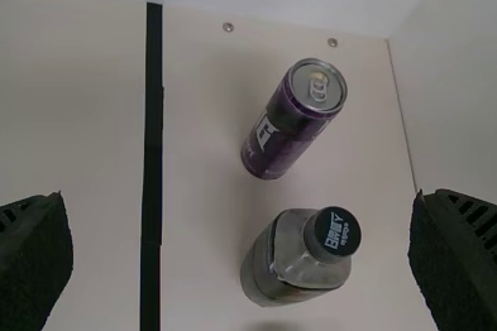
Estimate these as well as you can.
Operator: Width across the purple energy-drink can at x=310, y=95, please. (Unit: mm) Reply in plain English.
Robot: The real width of the purple energy-drink can at x=310, y=95 is roughly 52 millimeters.
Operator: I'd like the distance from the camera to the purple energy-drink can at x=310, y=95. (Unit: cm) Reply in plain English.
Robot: The purple energy-drink can at x=310, y=95 is at a depth of 42.0 centimeters.
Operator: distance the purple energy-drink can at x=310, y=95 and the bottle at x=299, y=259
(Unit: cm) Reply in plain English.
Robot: The segment joining the purple energy-drink can at x=310, y=95 and the bottle at x=299, y=259 has a length of 13.8 centimeters.
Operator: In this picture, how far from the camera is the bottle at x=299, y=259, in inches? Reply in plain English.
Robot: In this image, the depth of the bottle at x=299, y=259 is roughly 14.9 inches.
